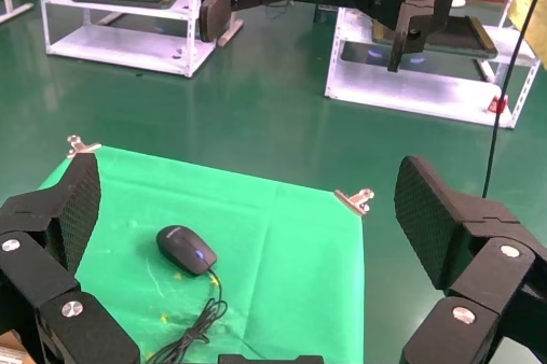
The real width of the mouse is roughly 2 inches.
